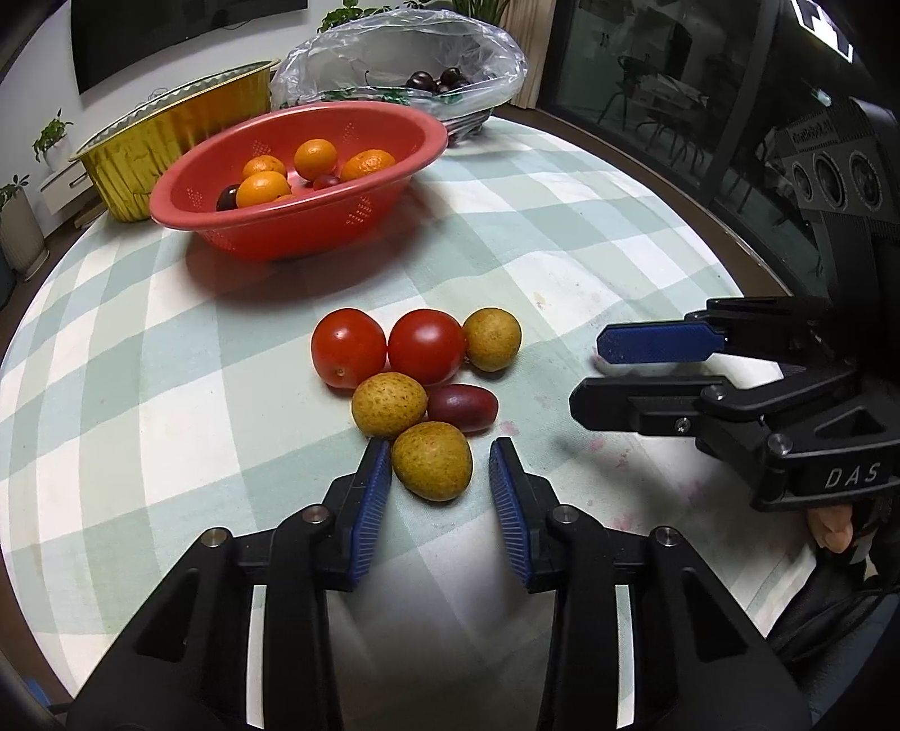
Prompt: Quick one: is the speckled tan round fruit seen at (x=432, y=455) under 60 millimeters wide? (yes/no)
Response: yes

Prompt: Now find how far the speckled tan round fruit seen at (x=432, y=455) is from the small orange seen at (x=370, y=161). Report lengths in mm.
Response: 189

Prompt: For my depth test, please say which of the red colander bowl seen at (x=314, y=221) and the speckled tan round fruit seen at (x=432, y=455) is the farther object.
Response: red colander bowl

